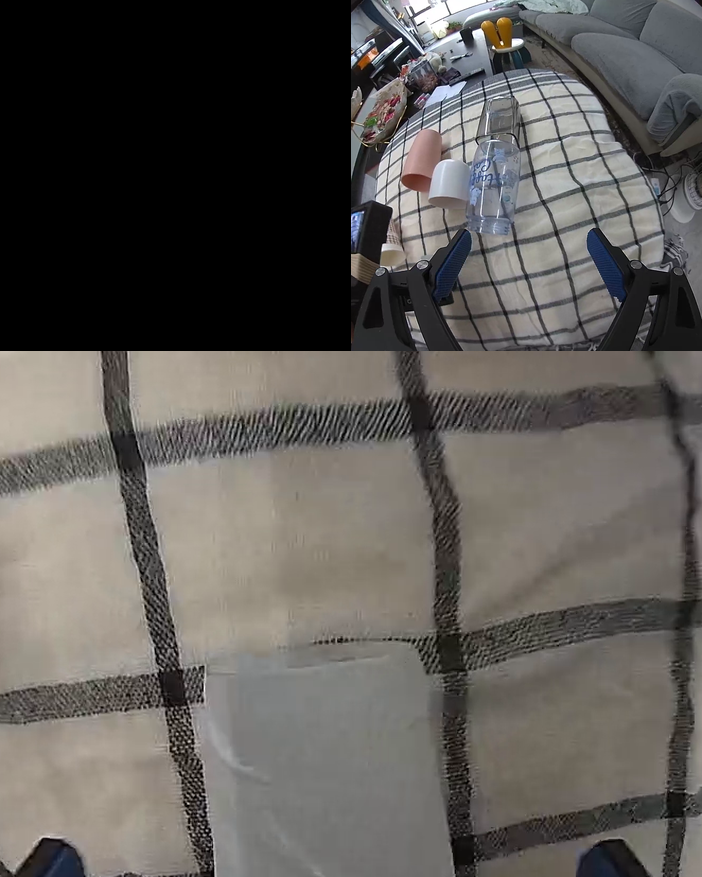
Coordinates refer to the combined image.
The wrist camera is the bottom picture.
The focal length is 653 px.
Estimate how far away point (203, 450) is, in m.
0.124
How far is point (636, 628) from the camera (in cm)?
13.7
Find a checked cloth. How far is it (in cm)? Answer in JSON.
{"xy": [551, 605], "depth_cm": 13.5}
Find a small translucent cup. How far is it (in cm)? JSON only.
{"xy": [334, 839], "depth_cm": 10.2}
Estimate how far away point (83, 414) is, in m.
0.120
